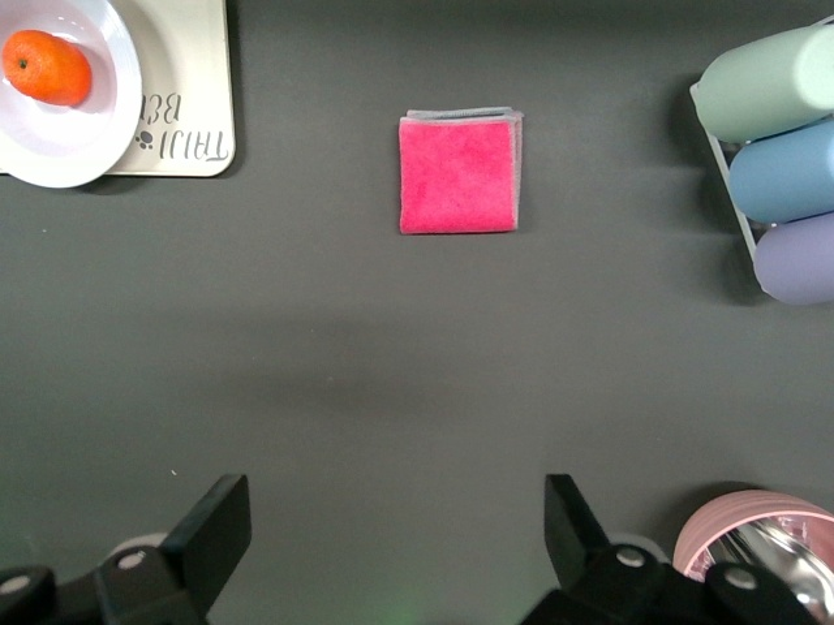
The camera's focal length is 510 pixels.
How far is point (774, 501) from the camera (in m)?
0.506
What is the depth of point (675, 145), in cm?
49.2
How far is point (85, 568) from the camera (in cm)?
70.4
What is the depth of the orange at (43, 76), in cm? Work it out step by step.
Physical size ≈ 6.5 cm
Edges: (35, 98), (58, 37)
Apparent size = √((58 − 35)² + (98 − 37)²) = 65 px
Distance = focal length × physical size ÷ apparent size = 510 × 6.5 ÷ 65 = 51.0 cm
